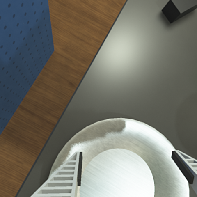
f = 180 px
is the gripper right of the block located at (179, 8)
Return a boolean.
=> false
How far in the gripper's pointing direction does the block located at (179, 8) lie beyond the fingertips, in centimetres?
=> About 12.7cm.
